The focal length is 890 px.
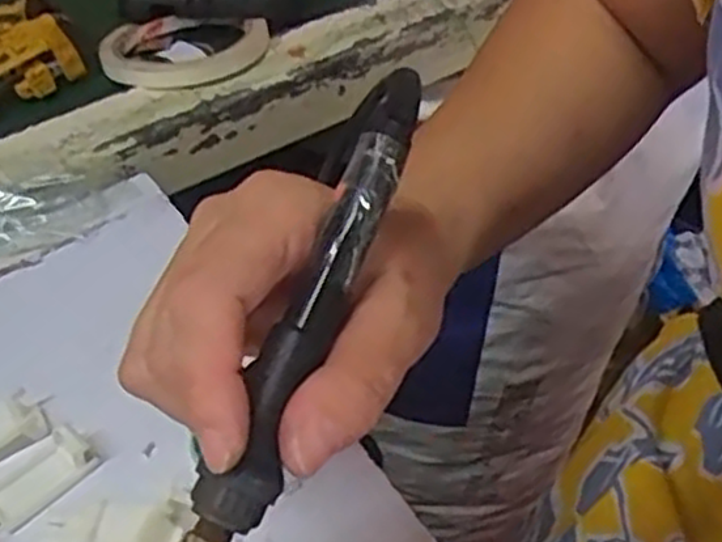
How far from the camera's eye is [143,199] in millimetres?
462

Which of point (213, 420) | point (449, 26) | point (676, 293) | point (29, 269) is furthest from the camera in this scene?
point (676, 293)

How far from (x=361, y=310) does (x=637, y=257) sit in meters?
0.522

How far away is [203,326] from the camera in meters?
0.220

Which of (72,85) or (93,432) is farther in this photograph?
(72,85)

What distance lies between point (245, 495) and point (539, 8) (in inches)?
10.97

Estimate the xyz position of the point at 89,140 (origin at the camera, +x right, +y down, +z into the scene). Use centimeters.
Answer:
(-14.4, -6.9, 47.2)

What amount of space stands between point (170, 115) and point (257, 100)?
0.052m

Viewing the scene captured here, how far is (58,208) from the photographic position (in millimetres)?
444

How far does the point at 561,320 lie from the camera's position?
70.8 centimetres

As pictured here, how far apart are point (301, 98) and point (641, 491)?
0.285 m

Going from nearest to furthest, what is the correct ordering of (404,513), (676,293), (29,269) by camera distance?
(404,513)
(29,269)
(676,293)

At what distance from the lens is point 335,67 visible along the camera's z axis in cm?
52.7

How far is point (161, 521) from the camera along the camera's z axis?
315mm

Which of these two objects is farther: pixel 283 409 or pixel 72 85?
pixel 72 85

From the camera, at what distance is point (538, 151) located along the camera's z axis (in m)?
0.369

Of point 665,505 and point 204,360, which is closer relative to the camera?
point 204,360

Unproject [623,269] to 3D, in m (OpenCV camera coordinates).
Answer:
(0.209, -0.002, 0.718)

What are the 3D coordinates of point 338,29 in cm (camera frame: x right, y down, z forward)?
(-1.4, -14.7, 54.3)

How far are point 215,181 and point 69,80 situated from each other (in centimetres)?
10.3

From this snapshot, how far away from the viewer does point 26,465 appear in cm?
35.0

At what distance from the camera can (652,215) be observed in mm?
703

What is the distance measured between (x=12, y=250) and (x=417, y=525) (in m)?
0.238
